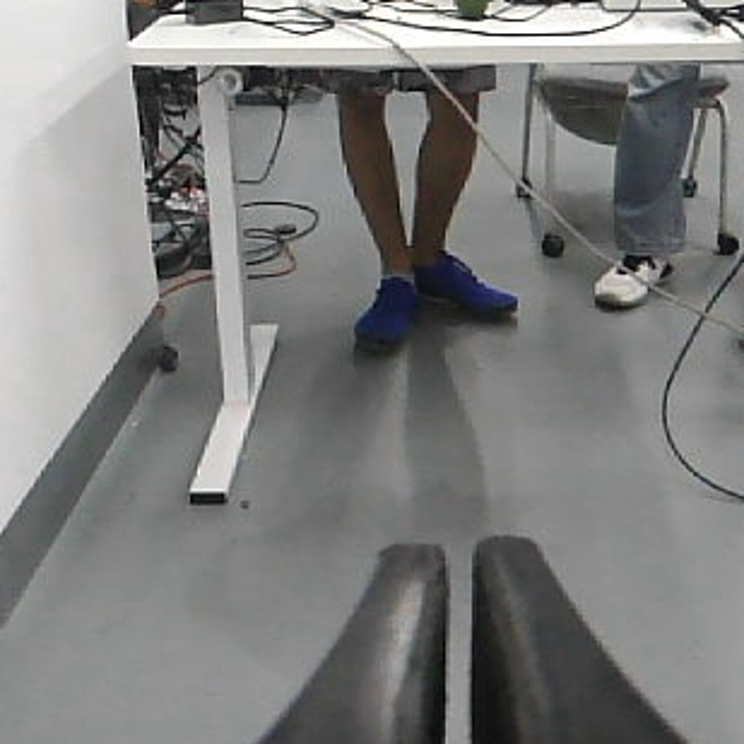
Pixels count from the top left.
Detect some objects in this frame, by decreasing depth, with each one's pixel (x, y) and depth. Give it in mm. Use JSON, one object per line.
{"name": "white sneaker", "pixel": [627, 285], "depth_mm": 2727}
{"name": "blue shoe", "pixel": [449, 280], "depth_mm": 2664}
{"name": "blue shoe", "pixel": [391, 316], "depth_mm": 2541}

